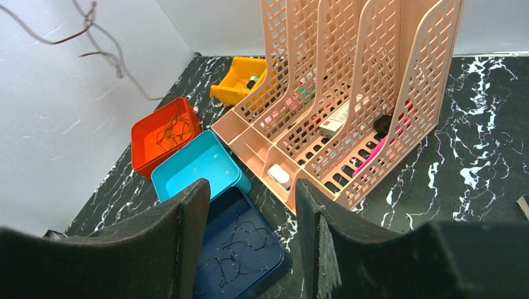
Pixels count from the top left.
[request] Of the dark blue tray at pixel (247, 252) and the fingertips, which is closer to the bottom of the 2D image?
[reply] The dark blue tray at pixel (247, 252)
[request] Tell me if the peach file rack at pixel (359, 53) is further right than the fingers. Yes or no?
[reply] Yes
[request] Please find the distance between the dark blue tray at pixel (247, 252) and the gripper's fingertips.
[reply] 399 millimeters
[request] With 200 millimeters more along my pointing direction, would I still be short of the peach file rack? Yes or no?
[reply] Yes
